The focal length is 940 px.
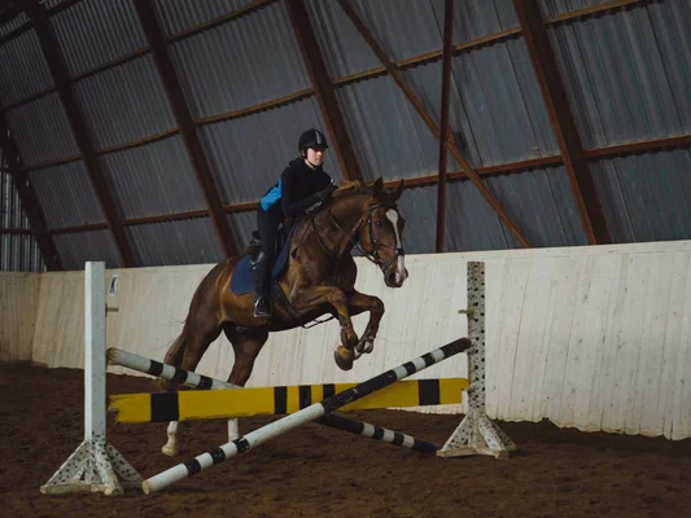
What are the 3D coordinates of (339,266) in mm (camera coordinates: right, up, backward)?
(-48, -53, -6970)

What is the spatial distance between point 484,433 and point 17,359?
1382 cm

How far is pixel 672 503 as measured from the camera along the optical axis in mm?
5159

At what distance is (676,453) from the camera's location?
23.5 ft

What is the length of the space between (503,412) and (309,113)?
6.42 m

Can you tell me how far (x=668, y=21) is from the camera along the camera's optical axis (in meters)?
9.35

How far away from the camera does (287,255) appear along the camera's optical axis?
7185 millimetres

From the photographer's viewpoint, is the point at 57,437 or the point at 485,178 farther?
the point at 485,178

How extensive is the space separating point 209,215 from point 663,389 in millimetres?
10420

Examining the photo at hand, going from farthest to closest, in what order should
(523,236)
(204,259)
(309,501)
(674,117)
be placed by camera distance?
(204,259) > (523,236) > (674,117) > (309,501)

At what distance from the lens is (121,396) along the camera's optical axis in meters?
5.54

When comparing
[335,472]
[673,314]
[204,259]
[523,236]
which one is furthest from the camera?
[204,259]

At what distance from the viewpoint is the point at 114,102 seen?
17.6 metres

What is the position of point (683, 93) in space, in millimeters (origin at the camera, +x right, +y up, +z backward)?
(3451, 1686, -9570)

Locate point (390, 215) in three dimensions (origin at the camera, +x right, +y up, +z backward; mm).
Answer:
(313, 299, -6489)

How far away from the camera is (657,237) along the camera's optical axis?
10413mm

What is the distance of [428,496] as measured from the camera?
554cm

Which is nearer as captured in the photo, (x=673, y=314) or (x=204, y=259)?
(x=673, y=314)

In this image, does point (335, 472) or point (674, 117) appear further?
point (674, 117)

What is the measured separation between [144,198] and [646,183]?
10610 mm

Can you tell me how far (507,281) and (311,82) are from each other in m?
5.19

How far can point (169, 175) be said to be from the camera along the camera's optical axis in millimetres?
17211

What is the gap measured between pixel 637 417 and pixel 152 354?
8744 millimetres
